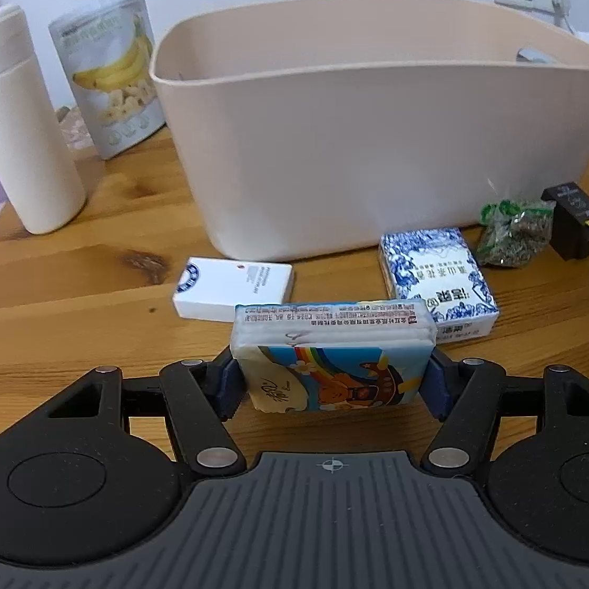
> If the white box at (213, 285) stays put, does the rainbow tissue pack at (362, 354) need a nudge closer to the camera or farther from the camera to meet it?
farther
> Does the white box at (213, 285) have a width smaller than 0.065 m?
yes
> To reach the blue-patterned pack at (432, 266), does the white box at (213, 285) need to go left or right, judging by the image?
right
